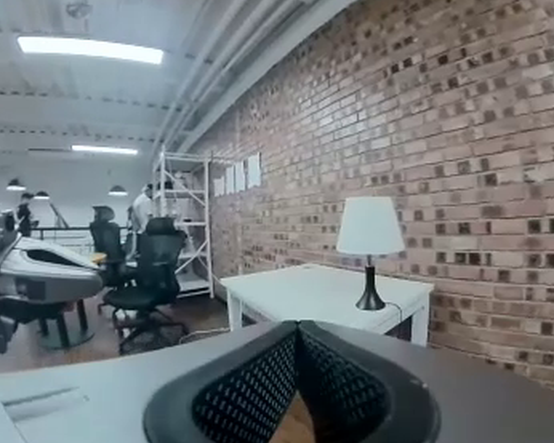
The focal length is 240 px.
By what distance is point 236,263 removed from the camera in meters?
2.550

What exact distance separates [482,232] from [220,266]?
106.94 inches

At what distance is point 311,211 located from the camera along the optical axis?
154.9cm

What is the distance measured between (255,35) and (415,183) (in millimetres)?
1669

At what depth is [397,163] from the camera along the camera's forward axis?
1027 mm

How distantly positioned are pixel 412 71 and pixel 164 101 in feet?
12.497

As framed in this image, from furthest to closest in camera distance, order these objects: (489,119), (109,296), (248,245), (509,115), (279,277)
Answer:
1. (248,245)
2. (109,296)
3. (279,277)
4. (489,119)
5. (509,115)

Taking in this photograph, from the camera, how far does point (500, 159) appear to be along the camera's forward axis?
25.92 inches

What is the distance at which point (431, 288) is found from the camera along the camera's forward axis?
87.2 cm

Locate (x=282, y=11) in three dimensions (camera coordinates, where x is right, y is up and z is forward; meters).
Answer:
(0.013, 1.476, 1.353)

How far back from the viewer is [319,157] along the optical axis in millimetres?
1464

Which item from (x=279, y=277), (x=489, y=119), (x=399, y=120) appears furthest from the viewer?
(x=279, y=277)

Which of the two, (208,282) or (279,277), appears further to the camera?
(208,282)

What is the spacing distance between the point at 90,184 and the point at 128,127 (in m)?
1.777

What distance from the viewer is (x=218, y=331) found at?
7.255 ft

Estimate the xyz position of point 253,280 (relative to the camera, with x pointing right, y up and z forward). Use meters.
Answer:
(-0.118, -0.297, 1.201)

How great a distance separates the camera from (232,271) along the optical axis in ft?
8.664

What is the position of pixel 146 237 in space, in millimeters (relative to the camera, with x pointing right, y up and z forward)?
(-1310, -172, 2297)

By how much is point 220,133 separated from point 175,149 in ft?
8.935

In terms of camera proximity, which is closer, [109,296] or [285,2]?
[285,2]

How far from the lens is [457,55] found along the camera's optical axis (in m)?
0.720

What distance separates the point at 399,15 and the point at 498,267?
1289 millimetres

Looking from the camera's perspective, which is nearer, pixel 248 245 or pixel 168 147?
pixel 248 245
